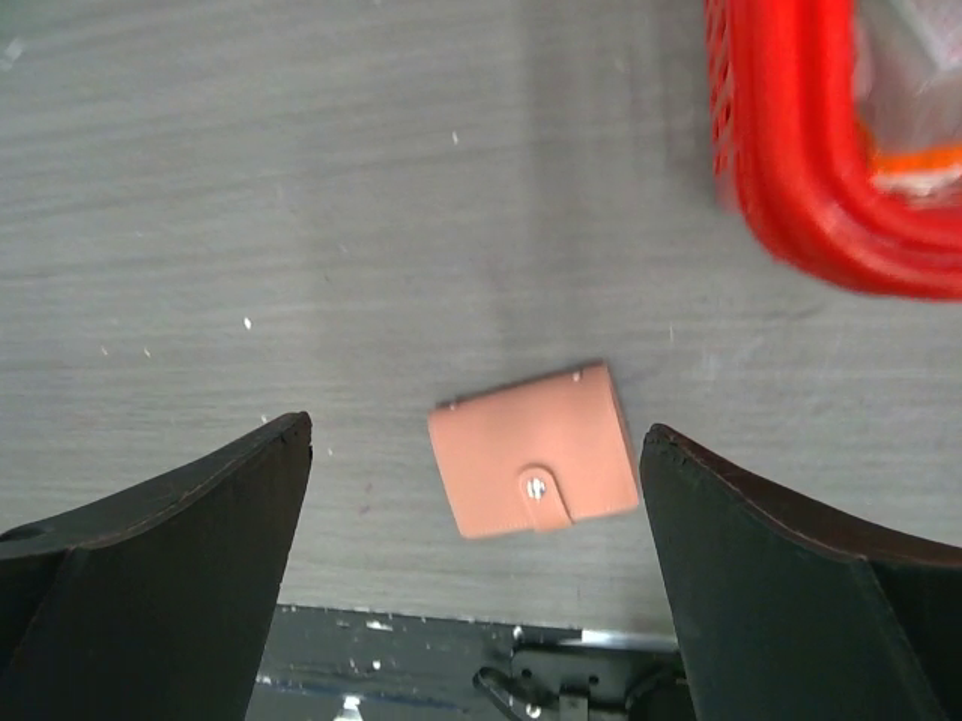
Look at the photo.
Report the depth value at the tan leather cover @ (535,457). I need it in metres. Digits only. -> 0.33
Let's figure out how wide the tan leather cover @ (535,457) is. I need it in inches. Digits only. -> 4
